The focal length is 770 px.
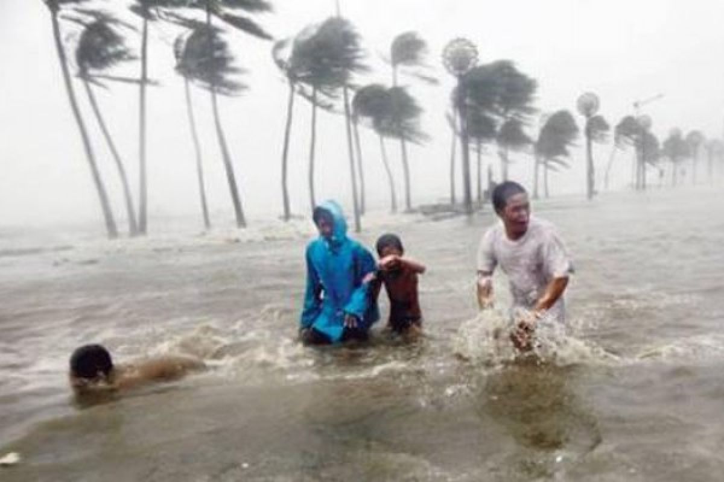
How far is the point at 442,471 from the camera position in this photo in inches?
139

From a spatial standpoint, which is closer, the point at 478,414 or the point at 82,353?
the point at 478,414

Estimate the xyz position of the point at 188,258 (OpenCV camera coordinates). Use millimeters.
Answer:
(-4653, 461, 20781)

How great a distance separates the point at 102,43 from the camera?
29.8 metres

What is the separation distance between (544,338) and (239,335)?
11.9 feet

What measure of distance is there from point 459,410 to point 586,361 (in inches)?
57.6

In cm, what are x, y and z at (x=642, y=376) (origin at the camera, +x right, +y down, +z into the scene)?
(182, 89, 504)

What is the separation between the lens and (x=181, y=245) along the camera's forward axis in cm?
2667

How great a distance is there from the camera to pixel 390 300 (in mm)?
7133

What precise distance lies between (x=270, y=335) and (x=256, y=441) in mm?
3719

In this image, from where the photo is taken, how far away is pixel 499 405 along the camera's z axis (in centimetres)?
452

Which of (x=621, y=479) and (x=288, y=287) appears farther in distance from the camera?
(x=288, y=287)

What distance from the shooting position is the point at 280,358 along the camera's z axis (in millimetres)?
6453

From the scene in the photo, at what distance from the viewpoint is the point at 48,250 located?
2753 centimetres

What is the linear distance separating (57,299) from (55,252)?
15434mm

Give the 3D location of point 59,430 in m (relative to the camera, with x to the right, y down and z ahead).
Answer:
(-1.82, 1.14, 4.67)

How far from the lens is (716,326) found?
6676mm

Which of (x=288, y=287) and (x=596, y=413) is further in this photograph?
(x=288, y=287)

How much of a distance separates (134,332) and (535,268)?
16.1ft

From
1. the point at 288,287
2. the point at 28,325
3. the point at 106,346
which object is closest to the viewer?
the point at 106,346

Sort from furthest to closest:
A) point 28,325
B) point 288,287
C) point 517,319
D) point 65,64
point 65,64
point 288,287
point 28,325
point 517,319

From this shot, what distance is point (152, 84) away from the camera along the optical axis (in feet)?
102

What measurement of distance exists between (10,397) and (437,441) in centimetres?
343
